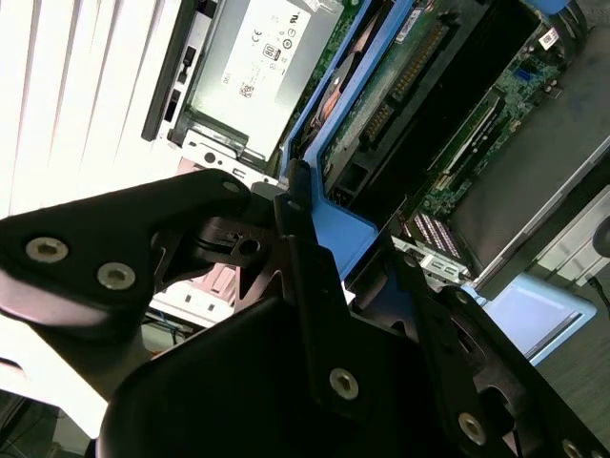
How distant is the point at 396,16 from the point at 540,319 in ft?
1.93

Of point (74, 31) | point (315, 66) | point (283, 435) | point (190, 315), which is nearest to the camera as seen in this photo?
point (283, 435)

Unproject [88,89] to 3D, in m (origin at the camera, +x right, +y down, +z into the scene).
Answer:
(-0.260, -0.165, 0.449)

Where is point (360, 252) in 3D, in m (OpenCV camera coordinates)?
(0.020, 0.009, 0.135)

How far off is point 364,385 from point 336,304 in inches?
0.77

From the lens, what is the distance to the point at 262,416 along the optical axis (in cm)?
6.2

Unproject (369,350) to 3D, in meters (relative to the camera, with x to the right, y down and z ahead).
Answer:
(0.014, 0.027, 0.083)

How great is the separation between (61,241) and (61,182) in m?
0.53

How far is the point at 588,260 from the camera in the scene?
0.55 metres

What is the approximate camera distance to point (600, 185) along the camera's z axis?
0.31m

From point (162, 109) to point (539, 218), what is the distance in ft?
1.09

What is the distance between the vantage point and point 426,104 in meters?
0.12

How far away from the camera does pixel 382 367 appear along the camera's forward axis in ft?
0.26

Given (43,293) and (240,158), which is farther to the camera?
(240,158)

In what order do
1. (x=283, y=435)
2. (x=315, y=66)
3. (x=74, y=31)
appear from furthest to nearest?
(x=74, y=31)
(x=315, y=66)
(x=283, y=435)

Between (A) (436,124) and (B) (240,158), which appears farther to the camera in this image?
(B) (240,158)

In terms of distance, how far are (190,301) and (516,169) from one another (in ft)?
1.63

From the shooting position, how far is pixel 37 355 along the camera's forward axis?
0.218 ft

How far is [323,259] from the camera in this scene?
0.312 feet

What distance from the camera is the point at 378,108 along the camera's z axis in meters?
0.12

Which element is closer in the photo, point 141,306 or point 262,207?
point 141,306

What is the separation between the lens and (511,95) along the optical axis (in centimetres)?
42.3

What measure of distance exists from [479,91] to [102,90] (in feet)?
1.52
